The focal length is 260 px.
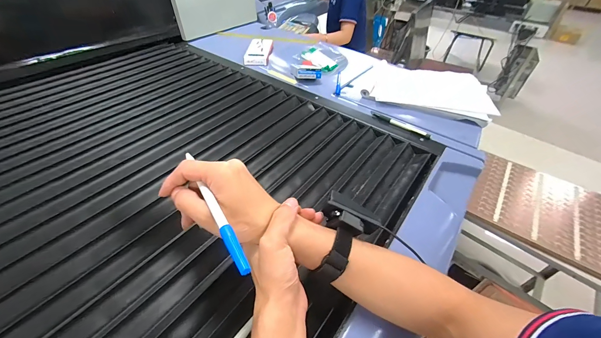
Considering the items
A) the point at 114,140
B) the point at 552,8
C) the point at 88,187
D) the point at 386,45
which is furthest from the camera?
the point at 386,45

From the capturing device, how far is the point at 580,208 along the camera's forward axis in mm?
707

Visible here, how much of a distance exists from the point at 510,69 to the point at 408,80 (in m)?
1.898

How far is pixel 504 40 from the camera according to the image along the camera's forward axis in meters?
1.980

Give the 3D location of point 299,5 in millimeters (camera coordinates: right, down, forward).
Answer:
(-8, -1053, 1686)

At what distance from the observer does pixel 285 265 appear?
0.837ft

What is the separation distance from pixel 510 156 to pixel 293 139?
100.9 centimetres

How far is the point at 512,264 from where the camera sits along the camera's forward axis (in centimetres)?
123.6

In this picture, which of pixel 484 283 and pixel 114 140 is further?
pixel 484 283

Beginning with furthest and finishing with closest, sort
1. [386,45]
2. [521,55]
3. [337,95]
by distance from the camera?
[386,45] → [521,55] → [337,95]

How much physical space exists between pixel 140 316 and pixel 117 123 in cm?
46.0

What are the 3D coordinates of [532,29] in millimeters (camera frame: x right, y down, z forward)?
(1625, -977, 1826)

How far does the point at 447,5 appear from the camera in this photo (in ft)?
6.990

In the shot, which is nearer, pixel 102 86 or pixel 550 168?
pixel 102 86

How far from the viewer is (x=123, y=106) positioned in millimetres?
651

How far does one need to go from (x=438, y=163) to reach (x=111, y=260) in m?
0.579

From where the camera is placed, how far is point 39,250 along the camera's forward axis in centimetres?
34.9

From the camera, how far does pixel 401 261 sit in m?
0.299

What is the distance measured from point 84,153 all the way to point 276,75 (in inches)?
19.49

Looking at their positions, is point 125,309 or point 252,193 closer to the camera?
point 252,193

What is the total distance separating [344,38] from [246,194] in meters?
1.446

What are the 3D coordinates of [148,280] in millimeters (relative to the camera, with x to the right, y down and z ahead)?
(-206, 152, 357)

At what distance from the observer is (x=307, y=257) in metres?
0.286
